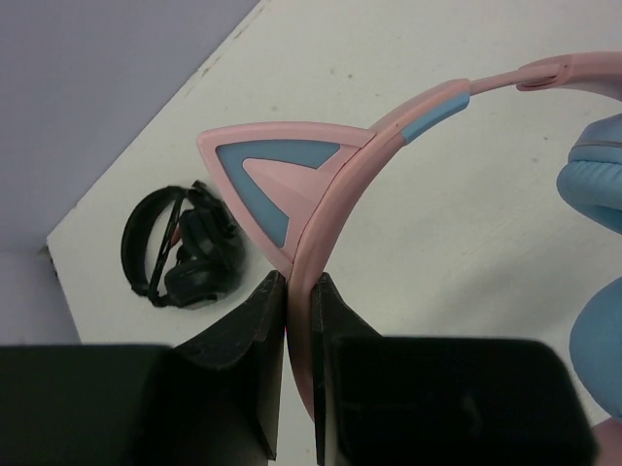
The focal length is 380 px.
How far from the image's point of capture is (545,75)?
11.7 centimetres

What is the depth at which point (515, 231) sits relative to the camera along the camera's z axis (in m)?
0.36

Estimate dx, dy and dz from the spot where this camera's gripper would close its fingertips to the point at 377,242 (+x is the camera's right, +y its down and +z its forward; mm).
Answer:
(75, -12, 265)

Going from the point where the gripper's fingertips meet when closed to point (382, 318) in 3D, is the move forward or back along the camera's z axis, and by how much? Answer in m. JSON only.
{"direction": "forward", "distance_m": 0.250}

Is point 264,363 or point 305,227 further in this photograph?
point 305,227

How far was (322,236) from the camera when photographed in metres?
0.12

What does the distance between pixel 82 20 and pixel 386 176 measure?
0.41m

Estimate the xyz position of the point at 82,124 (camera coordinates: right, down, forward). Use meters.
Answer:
(-0.337, -0.165, 0.546)

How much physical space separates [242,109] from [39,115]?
27.0cm

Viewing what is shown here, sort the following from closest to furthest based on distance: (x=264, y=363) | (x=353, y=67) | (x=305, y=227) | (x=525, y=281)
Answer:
(x=264, y=363) → (x=305, y=227) → (x=525, y=281) → (x=353, y=67)

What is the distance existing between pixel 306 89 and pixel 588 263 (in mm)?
365

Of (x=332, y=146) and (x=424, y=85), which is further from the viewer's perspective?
(x=424, y=85)

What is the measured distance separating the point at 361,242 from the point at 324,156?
0.31 meters

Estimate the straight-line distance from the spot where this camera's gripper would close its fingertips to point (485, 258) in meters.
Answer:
0.28

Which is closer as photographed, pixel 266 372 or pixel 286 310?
pixel 266 372

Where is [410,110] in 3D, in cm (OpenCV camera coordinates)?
(2.9, -3.8, 11.4)

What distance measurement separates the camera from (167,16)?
0.50 metres

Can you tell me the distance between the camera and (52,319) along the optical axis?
2.050 feet

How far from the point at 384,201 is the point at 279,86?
0.726ft

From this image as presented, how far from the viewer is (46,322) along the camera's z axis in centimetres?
61.4

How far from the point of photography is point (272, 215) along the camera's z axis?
4.80 inches

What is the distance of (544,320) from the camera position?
33.8 centimetres

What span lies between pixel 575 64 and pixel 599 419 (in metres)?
0.32

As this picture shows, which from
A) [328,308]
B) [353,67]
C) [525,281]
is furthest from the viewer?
[353,67]

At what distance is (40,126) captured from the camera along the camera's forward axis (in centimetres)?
51.6

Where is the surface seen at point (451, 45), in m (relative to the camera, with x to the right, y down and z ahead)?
(0.152, -0.213, 0.415)

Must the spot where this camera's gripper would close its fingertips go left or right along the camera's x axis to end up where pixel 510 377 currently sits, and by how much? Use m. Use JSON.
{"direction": "right", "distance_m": 0.023}
